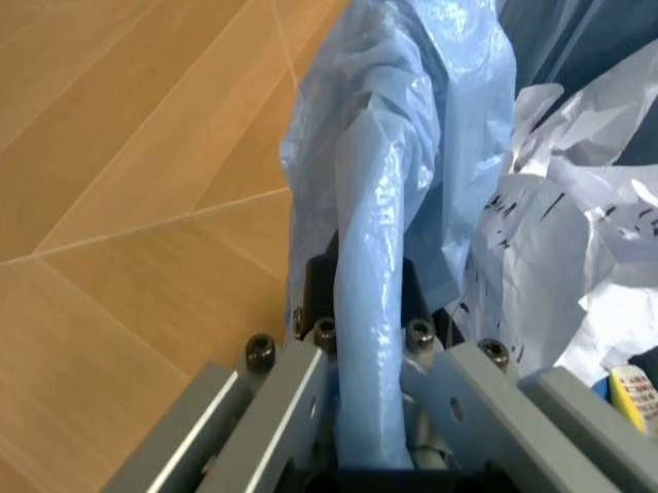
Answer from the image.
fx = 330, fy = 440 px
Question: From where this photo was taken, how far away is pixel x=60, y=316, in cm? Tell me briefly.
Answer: It's 42.4 cm away.

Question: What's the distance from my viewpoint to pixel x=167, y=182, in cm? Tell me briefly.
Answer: Its depth is about 50.5 cm.

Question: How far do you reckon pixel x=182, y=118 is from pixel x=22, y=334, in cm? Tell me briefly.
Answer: roughly 31.2 cm

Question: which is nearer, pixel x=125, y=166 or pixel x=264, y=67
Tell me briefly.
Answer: Closer: pixel x=125, y=166

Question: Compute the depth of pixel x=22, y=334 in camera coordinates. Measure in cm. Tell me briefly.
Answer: About 41.2 cm.

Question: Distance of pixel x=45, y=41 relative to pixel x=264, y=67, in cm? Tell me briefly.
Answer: Looks like 38.3 cm.

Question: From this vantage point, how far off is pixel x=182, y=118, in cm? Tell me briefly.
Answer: Approximately 55.2 cm.

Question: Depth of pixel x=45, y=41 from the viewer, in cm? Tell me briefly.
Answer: 58.5 cm from the camera.

